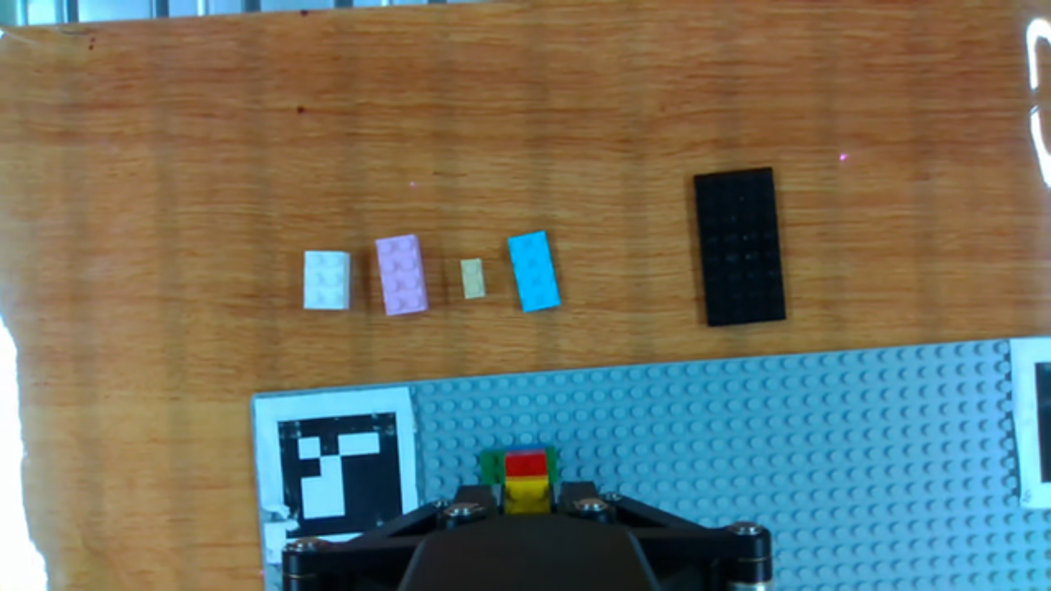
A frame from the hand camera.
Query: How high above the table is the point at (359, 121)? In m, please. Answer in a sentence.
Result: Measured up from the table, the point at (359, 121) is at 0.000 m.
